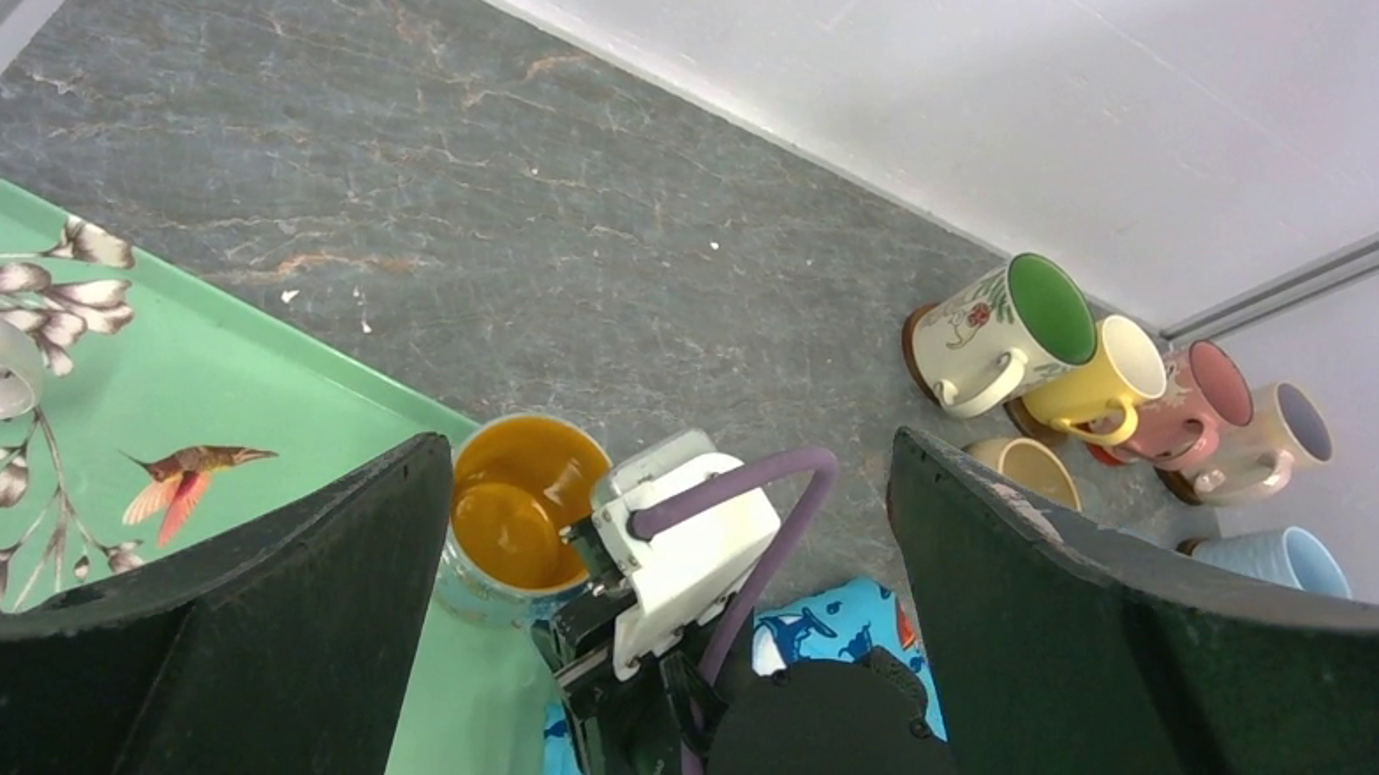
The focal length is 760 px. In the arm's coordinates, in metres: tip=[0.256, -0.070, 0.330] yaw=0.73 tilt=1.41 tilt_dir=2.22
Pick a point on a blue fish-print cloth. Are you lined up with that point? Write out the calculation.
Blue fish-print cloth: pixel (828, 626)
Where the gripper would land if it went straight down: (400, 653)
Error right in the image: about 0.251 m
Error up in the image: about 0.025 m
Image right, in the arm's axes = (cos(yaw), sin(yaw)) = (cos(0.73), sin(0.73)) = (0.745, 0.667)
Image up, in the arm's axes = (-sin(yaw), cos(yaw)) = (-0.667, 0.745)
Move = error right * image right + error up * image up = 0.251 * (0.745, 0.667) + 0.025 * (-0.667, 0.745) = (0.170, 0.186) m
New position = tip + move = (0.256, -0.070) + (0.170, 0.186) = (0.426, 0.116) m
Distance to move = sqrt(0.170^2 + 0.186^2) = 0.252 m
Lined up (within 0.02 m)? 0.252 >= 0.02, so no
